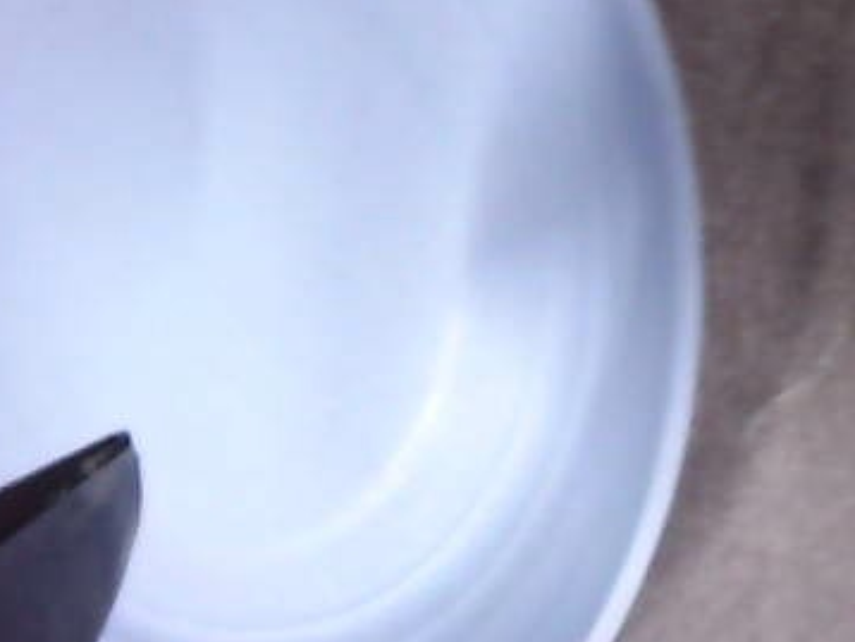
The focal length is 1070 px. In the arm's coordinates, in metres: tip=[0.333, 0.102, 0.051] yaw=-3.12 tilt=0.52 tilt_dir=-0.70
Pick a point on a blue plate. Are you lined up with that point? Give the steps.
Blue plate: pixel (206, 237)
Going straight down, the gripper lands at: (631, 411)
Gap right in the picture: about -0.082 m
Gap up in the picture: about 0.026 m
Picture right, in the arm's axes = (cos(yaw), sin(yaw)) = (cos(-3.12), sin(-3.12)) = (-1.000, -0.022)
Picture up, in the arm's axes = (-sin(yaw), cos(yaw)) = (0.022, -1.000)
Move = gap right * picture right + gap up * picture up = -0.082 * (-1.000, -0.022) + 0.026 * (0.022, -1.000) = (0.083, -0.024) m
Goal = tip + move = (0.333, 0.102) + (0.083, -0.024) = (0.416, 0.078) m
Distance to move = sqrt(0.083^2 + (-0.024)^2) = 0.086 m
Lined up (within 0.02 m)? 0.086 >= 0.02, so no
